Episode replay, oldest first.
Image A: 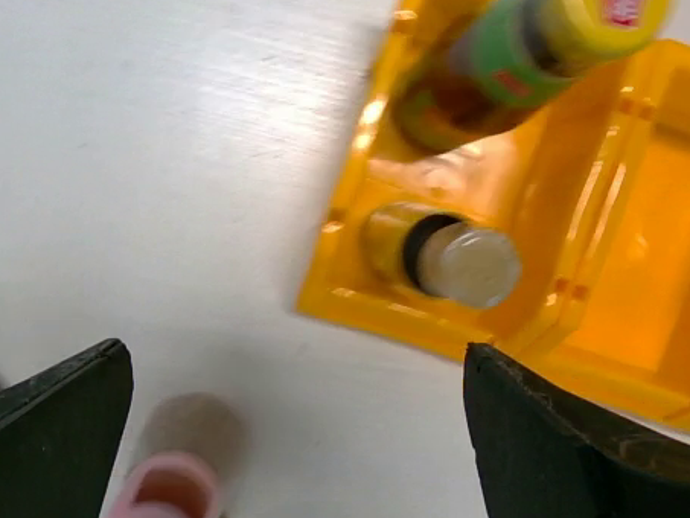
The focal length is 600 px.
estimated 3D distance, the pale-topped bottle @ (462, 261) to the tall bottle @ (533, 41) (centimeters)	7.1
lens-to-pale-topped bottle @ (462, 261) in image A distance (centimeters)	20.4
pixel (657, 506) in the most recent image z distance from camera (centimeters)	6.3
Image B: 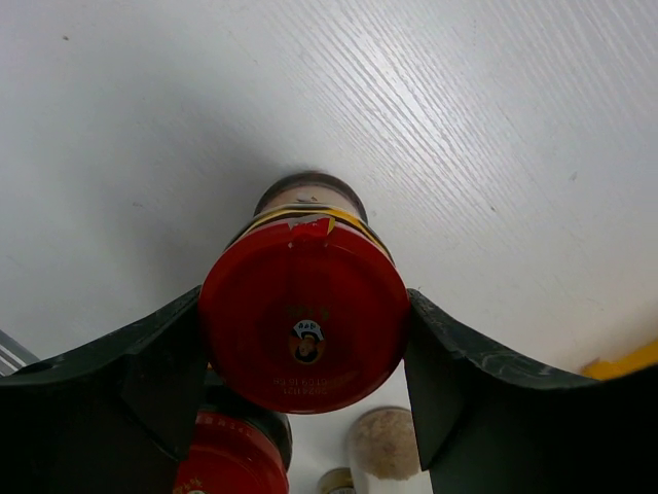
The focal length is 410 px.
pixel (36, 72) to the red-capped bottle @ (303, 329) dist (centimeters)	22.0
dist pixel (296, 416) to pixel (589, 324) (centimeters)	21.7
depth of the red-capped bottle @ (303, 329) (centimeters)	11.9
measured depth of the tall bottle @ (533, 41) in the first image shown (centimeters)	18.4
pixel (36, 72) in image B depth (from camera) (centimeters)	22.0
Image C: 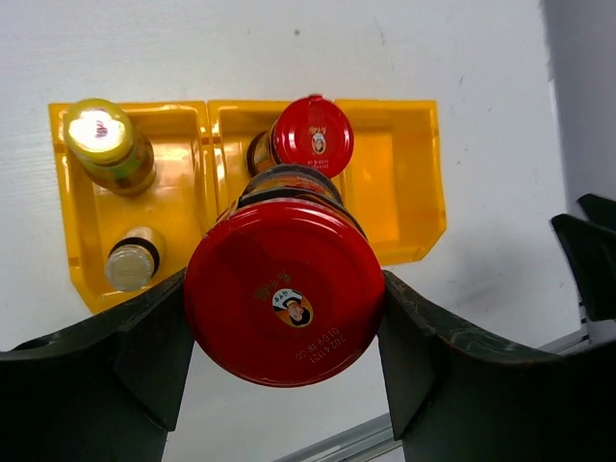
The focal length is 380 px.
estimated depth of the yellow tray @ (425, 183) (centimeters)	42.1
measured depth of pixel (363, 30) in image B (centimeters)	21.8
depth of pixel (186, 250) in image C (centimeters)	39.7
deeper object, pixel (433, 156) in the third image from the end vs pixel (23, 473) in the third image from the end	pixel (433, 156) in the third image from the end
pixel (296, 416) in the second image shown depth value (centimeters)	29.5
